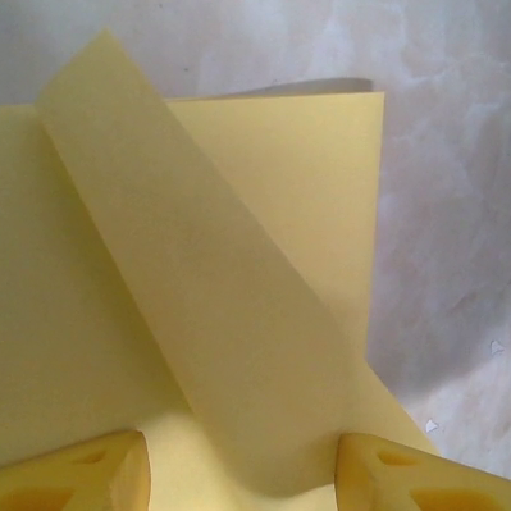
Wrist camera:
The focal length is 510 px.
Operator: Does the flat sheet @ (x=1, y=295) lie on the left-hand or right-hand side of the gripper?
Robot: Left, that's it.
